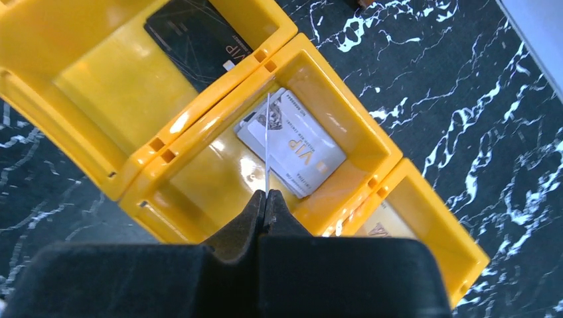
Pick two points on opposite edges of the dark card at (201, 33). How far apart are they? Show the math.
Physical size ≈ 5.9 cm
Endpoints: (170, 60), (221, 17)
Apparent size = sqrt((221 - 170)^2 + (60 - 17)^2) = 67 px
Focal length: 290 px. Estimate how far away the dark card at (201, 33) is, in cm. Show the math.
Distance from the camera = focal length * physical size / apparent size = 290 * 5.9 / 67 = 25.5 cm
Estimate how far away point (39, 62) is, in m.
0.203
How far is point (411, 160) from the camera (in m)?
0.309
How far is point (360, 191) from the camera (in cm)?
20.8
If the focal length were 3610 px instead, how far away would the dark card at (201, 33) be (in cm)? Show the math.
Distance from the camera = focal length * physical size / apparent size = 3610 * 5.9 / 67 = 317.9 cm
